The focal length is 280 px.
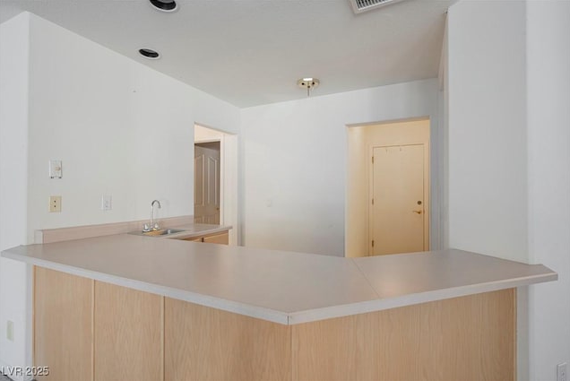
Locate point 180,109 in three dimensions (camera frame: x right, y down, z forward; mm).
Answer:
(-1108, -857, 2994)

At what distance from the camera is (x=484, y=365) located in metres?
1.15

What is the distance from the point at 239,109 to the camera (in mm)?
4008

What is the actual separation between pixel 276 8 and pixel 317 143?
1921mm

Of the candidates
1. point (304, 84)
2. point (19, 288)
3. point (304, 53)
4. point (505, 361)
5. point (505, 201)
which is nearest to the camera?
point (505, 361)

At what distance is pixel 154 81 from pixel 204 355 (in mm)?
2504

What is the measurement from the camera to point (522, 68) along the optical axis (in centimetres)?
133

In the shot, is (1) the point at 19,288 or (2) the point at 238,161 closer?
(1) the point at 19,288

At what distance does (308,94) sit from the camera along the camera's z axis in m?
3.34

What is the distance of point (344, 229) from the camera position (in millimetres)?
3369

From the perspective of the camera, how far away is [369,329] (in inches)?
39.1

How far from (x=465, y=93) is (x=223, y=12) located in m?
1.54

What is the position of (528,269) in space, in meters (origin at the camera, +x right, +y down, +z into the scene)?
(1.05, 0.34, 1.22)

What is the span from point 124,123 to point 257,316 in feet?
7.36

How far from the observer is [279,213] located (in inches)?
148

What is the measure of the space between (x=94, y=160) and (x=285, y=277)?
190 centimetres

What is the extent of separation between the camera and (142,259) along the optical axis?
1.42 m

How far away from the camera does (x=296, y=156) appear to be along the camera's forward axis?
12.0 ft

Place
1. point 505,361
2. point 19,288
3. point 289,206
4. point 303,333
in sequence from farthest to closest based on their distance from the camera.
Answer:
1. point 289,206
2. point 19,288
3. point 505,361
4. point 303,333

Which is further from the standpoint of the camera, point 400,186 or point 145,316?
point 400,186

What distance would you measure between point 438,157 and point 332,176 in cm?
116

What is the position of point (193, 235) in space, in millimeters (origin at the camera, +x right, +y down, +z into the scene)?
(-810, 395, 2486)

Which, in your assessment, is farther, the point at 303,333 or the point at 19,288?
the point at 19,288
